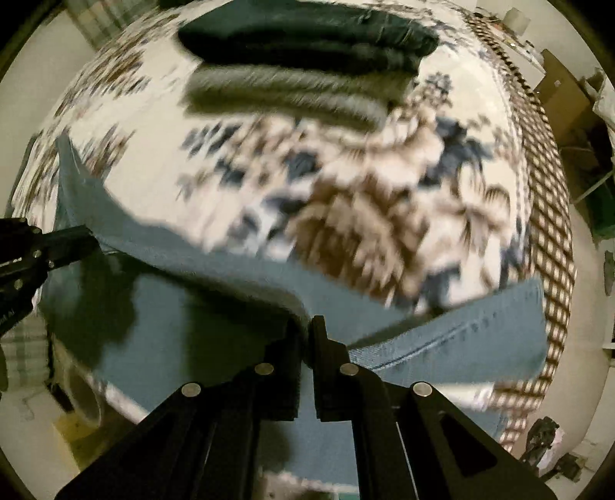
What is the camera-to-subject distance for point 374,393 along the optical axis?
56 millimetres

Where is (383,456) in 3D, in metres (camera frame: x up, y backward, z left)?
(-0.043, -0.036, -0.017)

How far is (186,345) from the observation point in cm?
12.3

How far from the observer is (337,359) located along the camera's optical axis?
3.05 inches

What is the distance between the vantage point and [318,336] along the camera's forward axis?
0.090m

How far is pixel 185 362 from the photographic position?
0.119m

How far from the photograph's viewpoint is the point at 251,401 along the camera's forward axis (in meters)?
0.054

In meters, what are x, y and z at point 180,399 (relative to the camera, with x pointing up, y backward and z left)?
(-0.040, -0.052, 0.036)

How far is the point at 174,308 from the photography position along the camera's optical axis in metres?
0.130

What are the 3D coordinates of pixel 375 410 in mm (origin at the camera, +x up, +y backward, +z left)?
(-38, -49, -18)

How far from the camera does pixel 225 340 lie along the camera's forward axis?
4.87 inches

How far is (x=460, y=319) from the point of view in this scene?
0.121m
